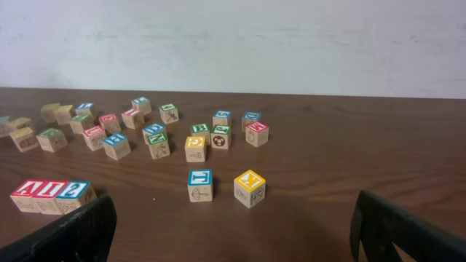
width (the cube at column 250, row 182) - 44 millimetres
